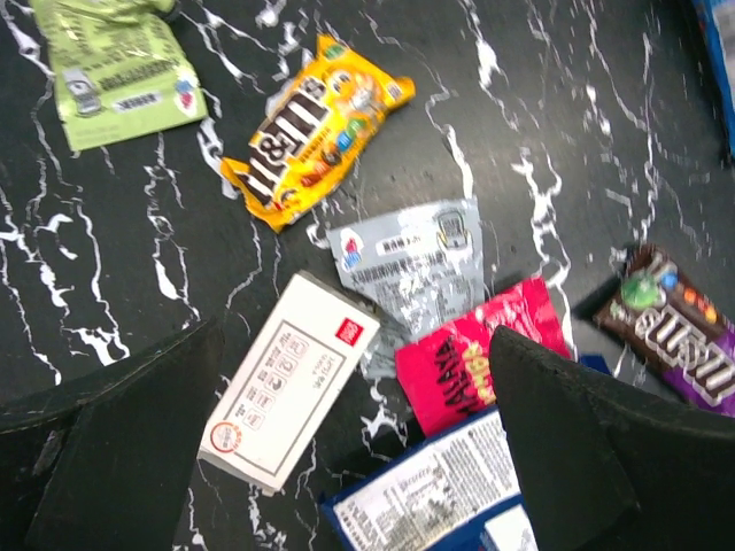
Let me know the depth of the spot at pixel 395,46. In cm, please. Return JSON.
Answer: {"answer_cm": 27.6}
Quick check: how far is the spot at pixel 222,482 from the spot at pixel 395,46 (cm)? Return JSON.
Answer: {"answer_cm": 29.5}
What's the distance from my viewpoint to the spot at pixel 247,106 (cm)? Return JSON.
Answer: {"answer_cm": 27.7}
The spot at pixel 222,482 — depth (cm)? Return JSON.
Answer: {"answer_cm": 28.6}
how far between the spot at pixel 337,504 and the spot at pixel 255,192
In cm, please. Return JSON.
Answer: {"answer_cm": 18.2}
